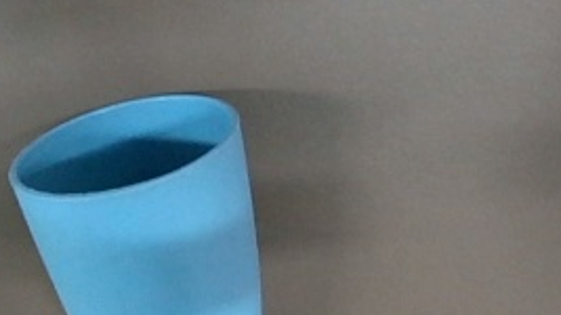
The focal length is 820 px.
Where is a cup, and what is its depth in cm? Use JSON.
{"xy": [133, 196], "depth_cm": 25.3}
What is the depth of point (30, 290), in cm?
33.8
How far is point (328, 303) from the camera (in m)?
0.331
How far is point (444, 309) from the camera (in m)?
0.329
